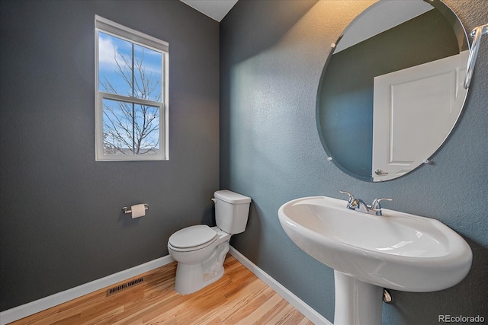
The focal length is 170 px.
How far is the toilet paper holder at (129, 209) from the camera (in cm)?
148.5
